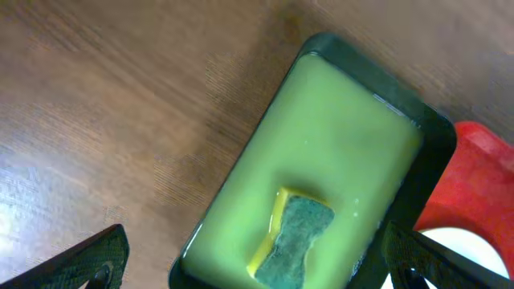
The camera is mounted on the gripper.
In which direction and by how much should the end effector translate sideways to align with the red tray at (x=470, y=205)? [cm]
right: 25.9 cm
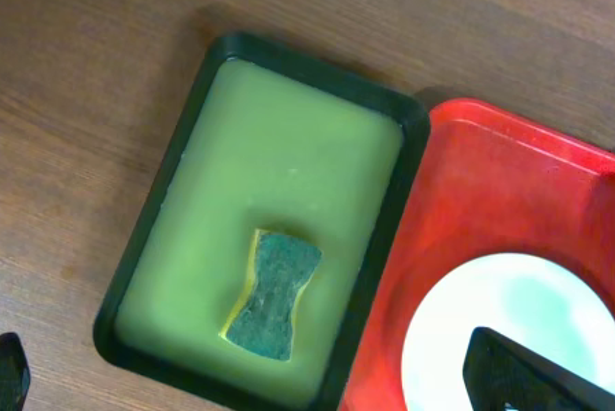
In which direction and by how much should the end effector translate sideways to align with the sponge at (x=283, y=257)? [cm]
right: 2.7 cm
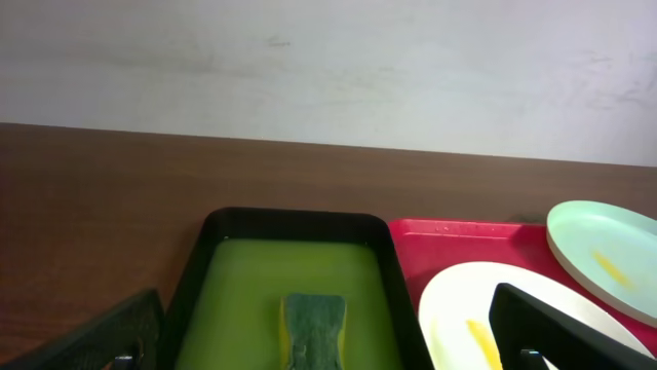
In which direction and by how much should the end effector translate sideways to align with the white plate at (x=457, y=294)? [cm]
right: 12.3 cm
